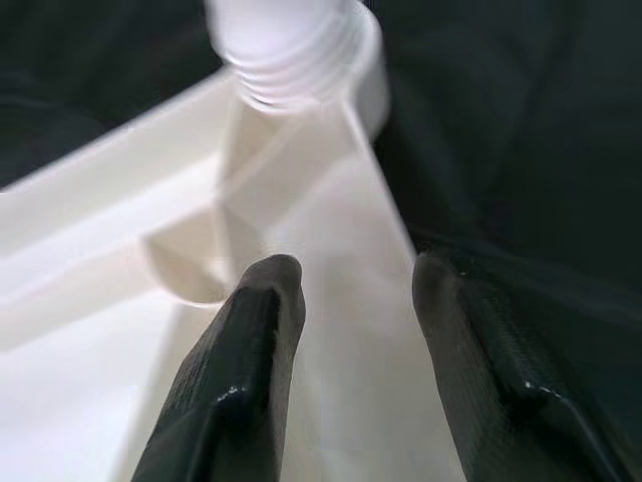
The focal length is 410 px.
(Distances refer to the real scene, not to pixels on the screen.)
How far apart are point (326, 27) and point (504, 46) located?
8.6 centimetres

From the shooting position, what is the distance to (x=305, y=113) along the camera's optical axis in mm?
150

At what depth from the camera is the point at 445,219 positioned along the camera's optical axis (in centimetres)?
15.3

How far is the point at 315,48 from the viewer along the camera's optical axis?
13.9 cm

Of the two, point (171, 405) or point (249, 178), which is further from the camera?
point (249, 178)

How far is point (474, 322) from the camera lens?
67 mm

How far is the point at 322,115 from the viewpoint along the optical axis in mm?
150

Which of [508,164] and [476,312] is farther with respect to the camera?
[508,164]

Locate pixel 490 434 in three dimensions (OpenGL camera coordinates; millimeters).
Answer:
(25, -30, -62)

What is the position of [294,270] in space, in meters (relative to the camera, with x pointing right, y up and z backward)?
(-0.007, -0.007, -0.091)

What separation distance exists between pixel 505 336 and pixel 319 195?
10.5cm

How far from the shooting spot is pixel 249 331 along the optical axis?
0.065 m

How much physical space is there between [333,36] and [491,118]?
0.236 feet

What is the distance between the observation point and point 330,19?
13.6 cm

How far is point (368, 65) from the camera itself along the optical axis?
0.151m

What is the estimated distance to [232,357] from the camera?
6.1cm

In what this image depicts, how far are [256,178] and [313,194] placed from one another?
0.023 meters

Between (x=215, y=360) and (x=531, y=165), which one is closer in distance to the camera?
(x=215, y=360)

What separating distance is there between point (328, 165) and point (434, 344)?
0.090m

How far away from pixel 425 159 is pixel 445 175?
0.012 m

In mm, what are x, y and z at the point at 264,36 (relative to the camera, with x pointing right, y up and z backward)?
(-21, 68, -138)
